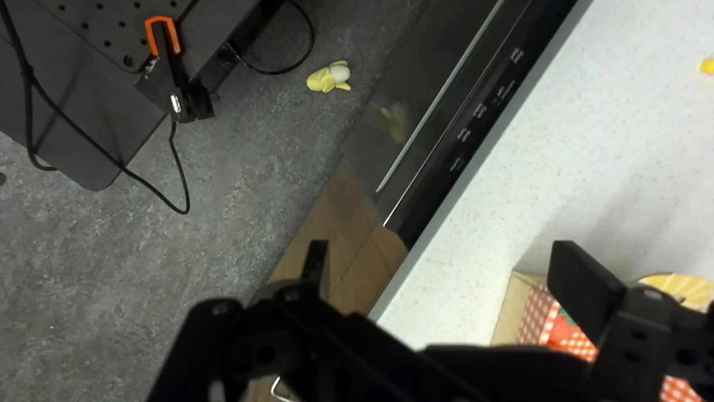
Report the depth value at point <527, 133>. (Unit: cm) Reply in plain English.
Point <527, 133> lies at roughly 40.9cm from the camera.
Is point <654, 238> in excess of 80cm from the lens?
no
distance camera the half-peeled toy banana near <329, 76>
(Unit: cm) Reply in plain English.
The half-peeled toy banana near <329, 76> sits 110.7cm from the camera.
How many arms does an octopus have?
Eight arms.
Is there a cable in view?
Yes, a black one.
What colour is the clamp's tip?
The clamp's tip is orange.
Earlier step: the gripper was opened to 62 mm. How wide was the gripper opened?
The gripper was opened to 62 mm.
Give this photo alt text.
A wrist camera looks down past black gripper fingers at a speckled counter, a dark appliance front and a small toy on a grey floor.
